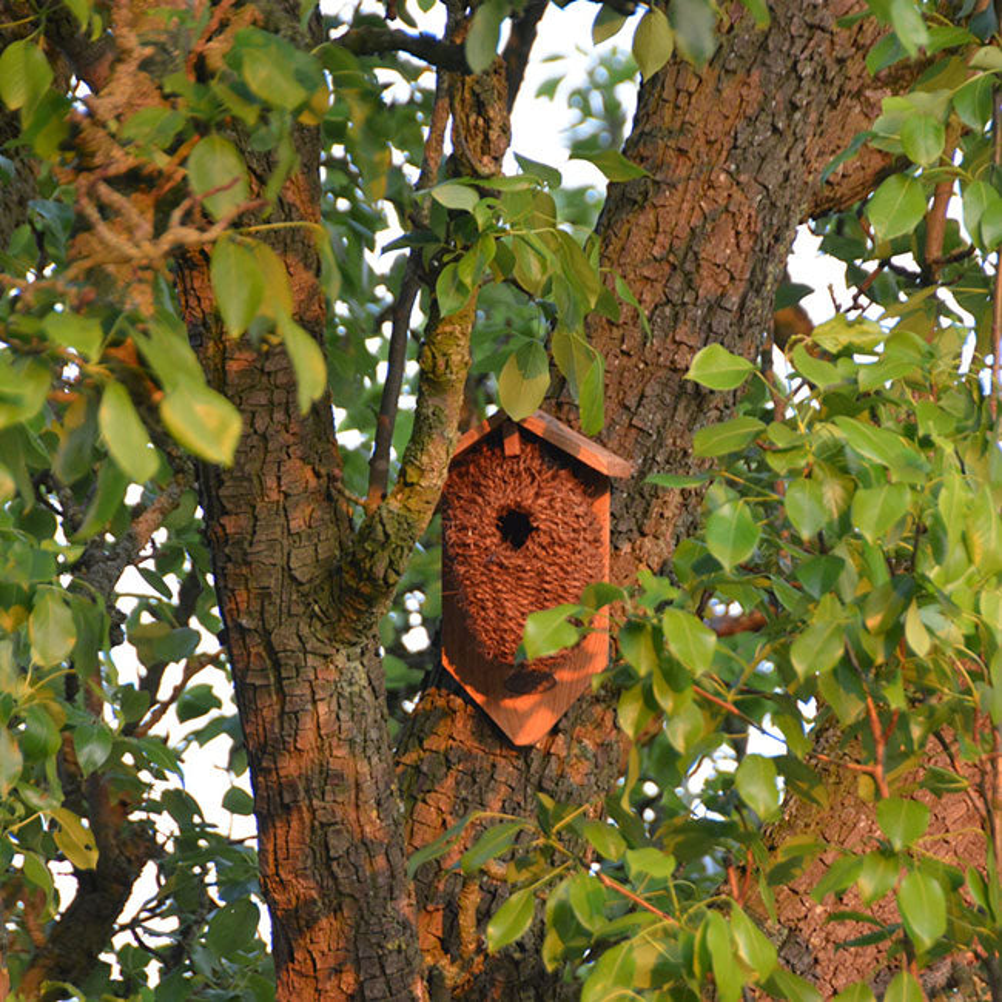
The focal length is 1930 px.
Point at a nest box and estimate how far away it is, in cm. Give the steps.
Position in the image: (523, 564)
Edge pixels: (511, 737), (538, 410)
Apparent span = sqrt((538 - 511)^2 + (737 - 410)^2) = 328 px
Actual span: about 30.1 cm
Distance = focal length * actual span / apparent span = 1930 * 30.1 / 328 = 177.1 cm
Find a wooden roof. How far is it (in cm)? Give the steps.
Position in the image: (557, 440)
Edge pixels: (472, 429), (632, 464)
Apparent span = sqrt((632 - 472)^2 + (464 - 429)^2) = 164 px
Actual span: about 14.7 cm
Distance = focal length * actual span / apparent span = 1930 * 14.7 / 164 = 173.0 cm
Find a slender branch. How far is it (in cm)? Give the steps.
Position in the image: (403, 310)
Edge pixels: (370, 509), (444, 74)
Apparent span = sqrt((444 - 370)^2 + (509 - 74)^2) = 441 px
Actual span: about 37.3 cm
Distance = focal length * actual span / apparent span = 1930 * 37.3 / 441 = 163.2 cm
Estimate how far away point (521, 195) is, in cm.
139.9
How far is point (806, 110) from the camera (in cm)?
177.3
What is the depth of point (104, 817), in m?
2.140
